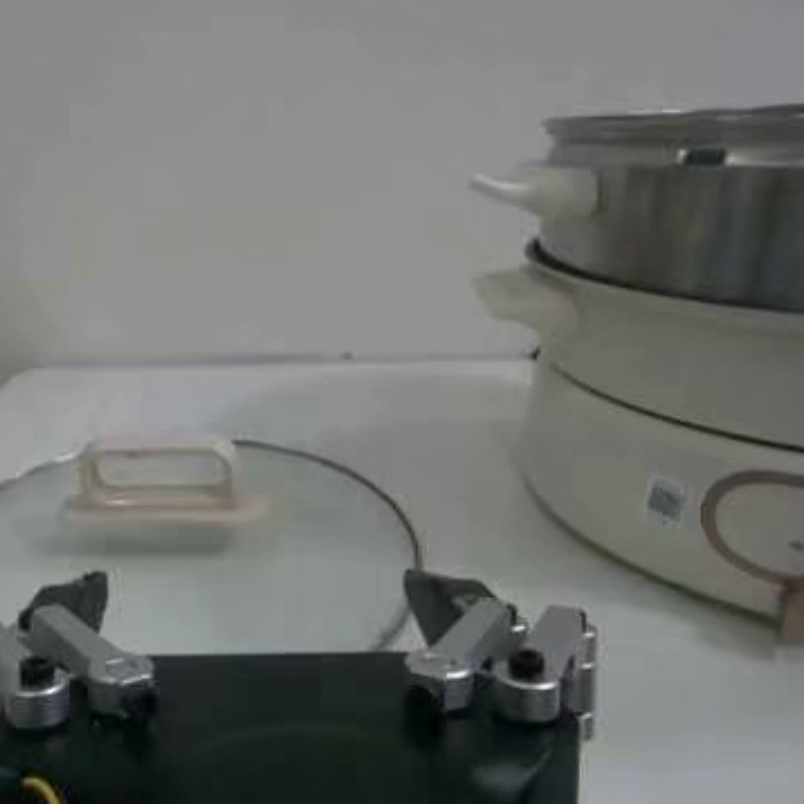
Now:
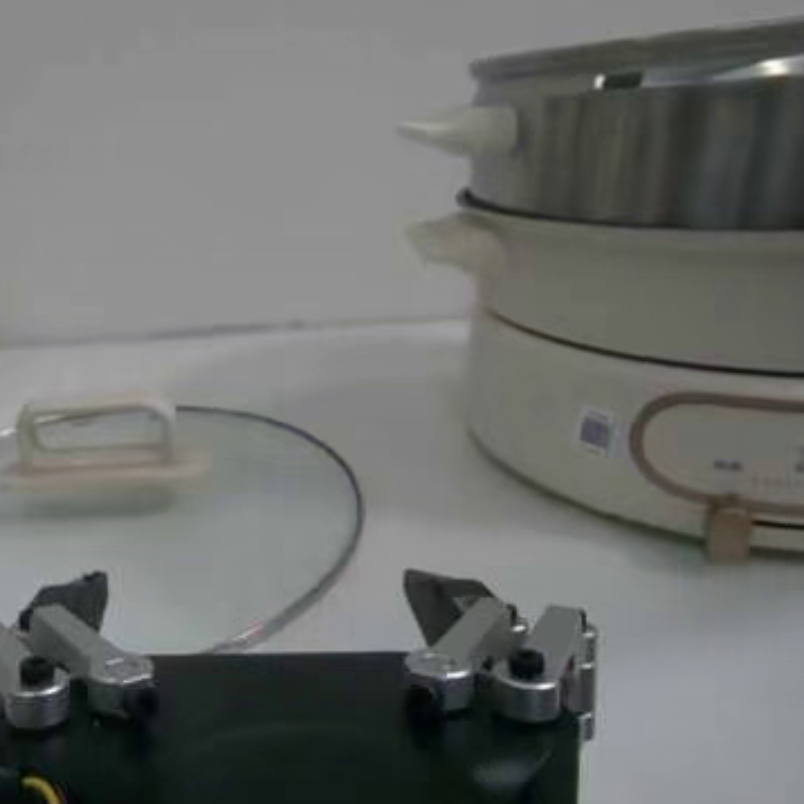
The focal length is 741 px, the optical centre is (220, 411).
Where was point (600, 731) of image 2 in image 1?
out of view
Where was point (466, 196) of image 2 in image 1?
[535, 250]
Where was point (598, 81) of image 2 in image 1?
[681, 155]
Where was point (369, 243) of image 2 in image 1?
[423, 282]
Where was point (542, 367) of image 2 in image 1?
[610, 431]
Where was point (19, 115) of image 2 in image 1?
[83, 145]
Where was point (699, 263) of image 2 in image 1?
[783, 343]
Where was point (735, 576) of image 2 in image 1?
out of view
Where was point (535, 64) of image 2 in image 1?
[618, 132]
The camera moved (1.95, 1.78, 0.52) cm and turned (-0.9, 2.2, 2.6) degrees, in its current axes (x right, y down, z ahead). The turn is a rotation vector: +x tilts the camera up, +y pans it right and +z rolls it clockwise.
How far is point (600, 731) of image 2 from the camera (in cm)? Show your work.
Same point in image 1: out of view, so can't triangulate
Depth ≈ 25.6 cm
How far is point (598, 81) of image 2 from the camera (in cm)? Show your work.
Same point in image 1: (681, 155)
Lens distortion: small
Corrected for the turn = (681, 155) rotated by (0.9, -2.2, -2.6) degrees = (633, 128)
Shift in y = 128 − 81 = 47 px
Pixels from centre = 128 − 411 = -283 px
Depth = (focal length × move down − pixels from centre × move ahead) ÷ shift = (741 × 1.78 − (-283) × 0.52) ÷ 47 = (1318.98 − (-147.16)) ÷ 47 = 1466.14 ÷ 47 = 31.2 cm
